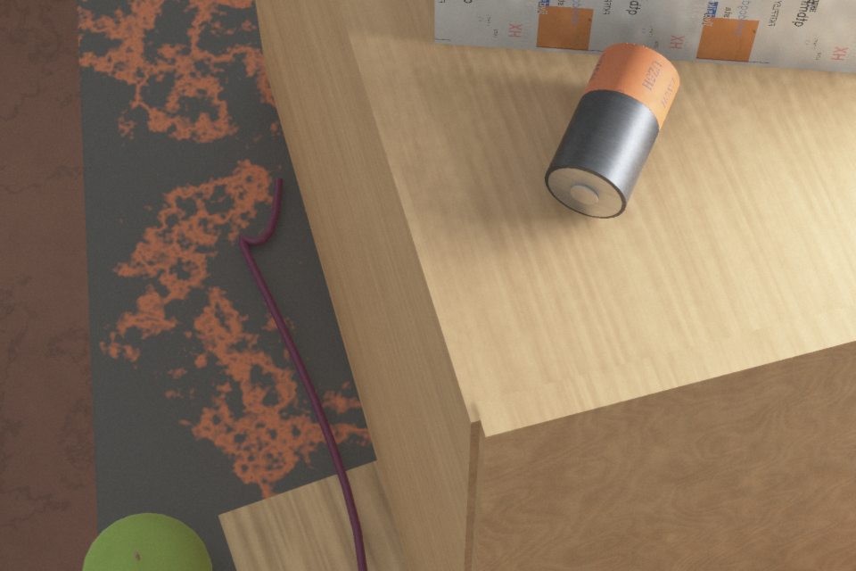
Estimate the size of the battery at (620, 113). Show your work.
True size ≈ 6.8 cm
Opposite edges: (576, 211), (650, 49)
Size in the image = √((650 - 576)² + (211 - 49)²) = 178 px
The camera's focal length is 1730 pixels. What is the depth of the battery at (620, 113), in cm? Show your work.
Depth = focal length × true size / size in the image = 1730 × 6.8 / 178 = 66.1 cm
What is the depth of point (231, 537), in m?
1.108
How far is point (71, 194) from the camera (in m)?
2.191
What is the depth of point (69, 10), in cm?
232.5
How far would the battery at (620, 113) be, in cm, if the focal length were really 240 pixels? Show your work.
Depth = focal length × true size / size in the image = 240 × 6.8 / 178 = 9.2 cm
